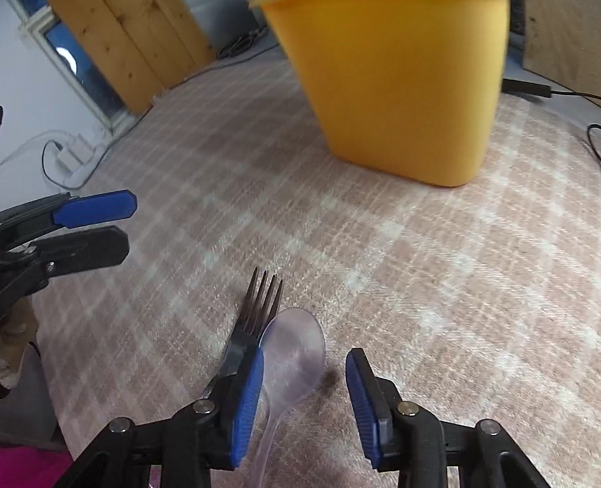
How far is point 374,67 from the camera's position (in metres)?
0.12

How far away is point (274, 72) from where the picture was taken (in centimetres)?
36.3

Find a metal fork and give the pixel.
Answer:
(259,308)

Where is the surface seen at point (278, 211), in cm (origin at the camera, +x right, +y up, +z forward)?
(-1.5, 2.3, 20.1)

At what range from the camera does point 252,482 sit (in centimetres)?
10.7

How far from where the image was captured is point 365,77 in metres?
0.13

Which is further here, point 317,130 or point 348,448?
point 317,130

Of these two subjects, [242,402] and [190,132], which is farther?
[190,132]

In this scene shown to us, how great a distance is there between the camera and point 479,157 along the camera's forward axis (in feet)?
0.49

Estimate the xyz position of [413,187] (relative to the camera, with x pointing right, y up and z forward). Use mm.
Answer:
(75, 39, 178)

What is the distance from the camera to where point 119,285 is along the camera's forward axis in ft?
0.71

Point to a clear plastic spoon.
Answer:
(293, 354)

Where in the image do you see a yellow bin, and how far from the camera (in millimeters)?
(395, 73), 116 millimeters

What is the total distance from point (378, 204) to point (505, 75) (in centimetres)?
28.4

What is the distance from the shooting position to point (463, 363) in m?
0.11

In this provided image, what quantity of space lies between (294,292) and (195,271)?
8.0cm

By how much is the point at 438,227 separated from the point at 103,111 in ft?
2.21

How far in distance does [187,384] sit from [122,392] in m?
0.07

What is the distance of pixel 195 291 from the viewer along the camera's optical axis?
0.19 metres

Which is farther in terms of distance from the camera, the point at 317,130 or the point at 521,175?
the point at 317,130
